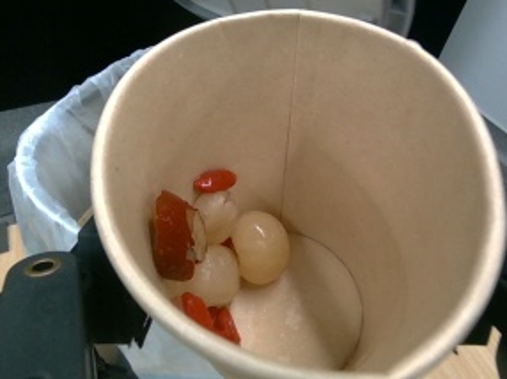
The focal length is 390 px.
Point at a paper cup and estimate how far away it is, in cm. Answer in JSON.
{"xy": [300, 193], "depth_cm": 16.6}
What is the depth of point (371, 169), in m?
0.125
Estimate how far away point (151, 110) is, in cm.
9.2
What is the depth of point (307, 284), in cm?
16.1
